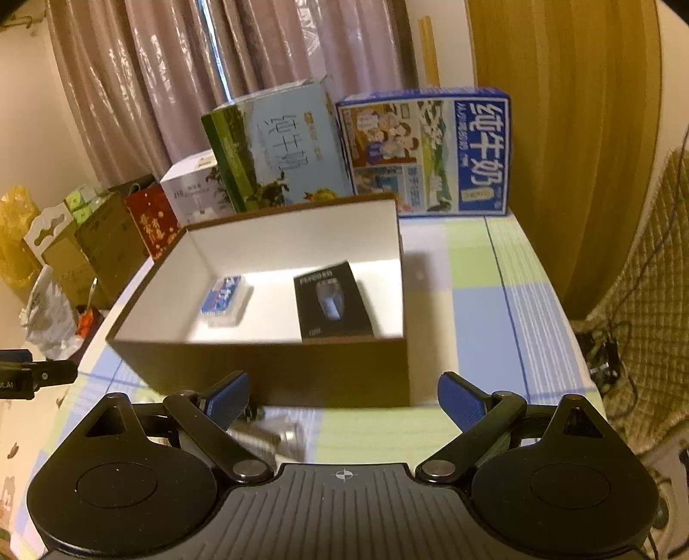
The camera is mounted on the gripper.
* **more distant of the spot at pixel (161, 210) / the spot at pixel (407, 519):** spot at pixel (161, 210)
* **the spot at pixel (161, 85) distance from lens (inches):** 42.7
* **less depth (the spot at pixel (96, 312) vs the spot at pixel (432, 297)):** spot at pixel (432, 297)
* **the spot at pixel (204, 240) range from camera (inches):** 19.2
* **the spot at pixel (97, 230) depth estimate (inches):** 38.8
